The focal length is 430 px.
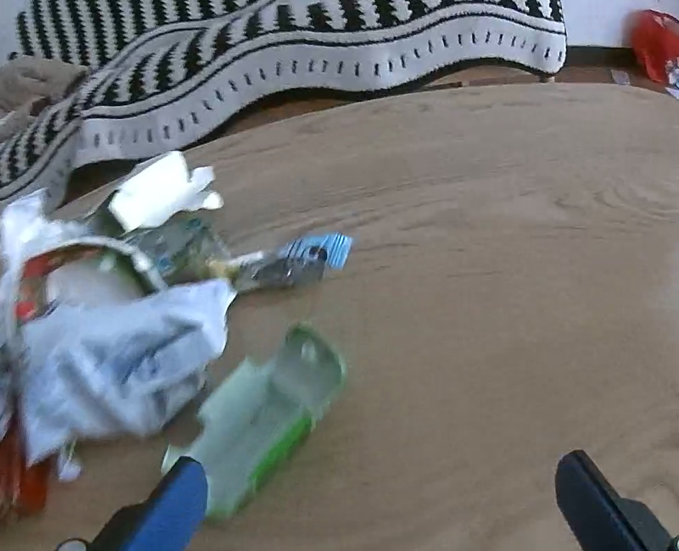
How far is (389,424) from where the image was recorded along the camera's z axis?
16.3cm

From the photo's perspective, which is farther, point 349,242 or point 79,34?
point 79,34

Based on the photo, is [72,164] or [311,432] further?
[72,164]

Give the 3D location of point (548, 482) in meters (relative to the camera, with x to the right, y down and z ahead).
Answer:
(0.076, 0.074, 0.130)

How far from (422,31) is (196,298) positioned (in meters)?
0.803

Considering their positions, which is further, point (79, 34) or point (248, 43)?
point (79, 34)

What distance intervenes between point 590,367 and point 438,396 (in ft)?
0.227

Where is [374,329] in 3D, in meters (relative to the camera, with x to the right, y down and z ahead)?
(0.016, 0.025, 0.199)

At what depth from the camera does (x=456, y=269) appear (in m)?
0.214

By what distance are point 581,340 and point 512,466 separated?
0.069m

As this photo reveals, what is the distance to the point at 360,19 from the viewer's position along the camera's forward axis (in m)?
0.742

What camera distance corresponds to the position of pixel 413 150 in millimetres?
308

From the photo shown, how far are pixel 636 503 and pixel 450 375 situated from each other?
0.108 m

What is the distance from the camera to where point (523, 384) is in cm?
16.1

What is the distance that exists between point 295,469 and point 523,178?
0.734ft

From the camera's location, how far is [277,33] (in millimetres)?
744

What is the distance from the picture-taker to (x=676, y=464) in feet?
0.384

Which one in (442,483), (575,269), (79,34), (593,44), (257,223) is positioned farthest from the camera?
(593,44)

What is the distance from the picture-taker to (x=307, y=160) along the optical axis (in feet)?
1.081

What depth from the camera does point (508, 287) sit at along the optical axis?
0.199m

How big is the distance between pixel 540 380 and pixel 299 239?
0.160m

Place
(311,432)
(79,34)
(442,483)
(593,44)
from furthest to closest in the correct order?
1. (593,44)
2. (79,34)
3. (311,432)
4. (442,483)

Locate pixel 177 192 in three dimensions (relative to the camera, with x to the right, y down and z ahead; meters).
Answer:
(-0.108, -0.058, 0.270)
